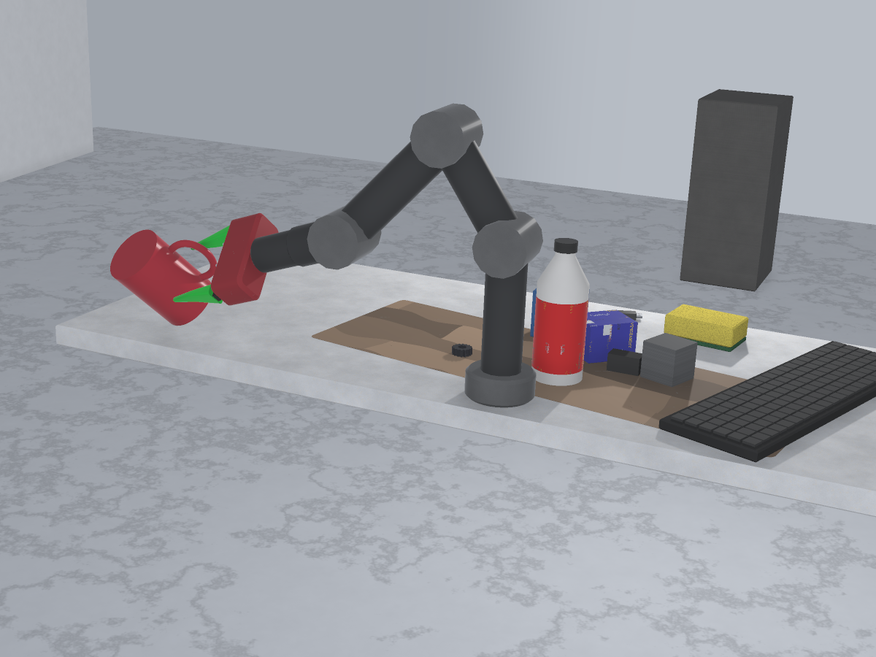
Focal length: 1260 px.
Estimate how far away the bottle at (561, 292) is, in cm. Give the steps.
Real size ≈ 18.8 cm
Opposite edges: (555, 384), (566, 238)
Apparent size = √((566 − 555)² + (384 − 238)²) = 146 px
Depth = focal length × real size ÷ apparent size = 1260 × 18.8 ÷ 146 = 162.2 cm
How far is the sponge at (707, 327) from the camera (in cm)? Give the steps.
Real size ≈ 11.4 cm
Opposite edges: (665, 319), (745, 335)
Apparent size = √((745 − 665)² + (335 − 319)²) = 82 px
Depth = focal length × real size ÷ apparent size = 1260 × 11.4 ÷ 82 = 175.2 cm
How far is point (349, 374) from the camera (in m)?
1.625
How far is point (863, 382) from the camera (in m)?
1.617
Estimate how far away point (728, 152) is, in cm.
461.5
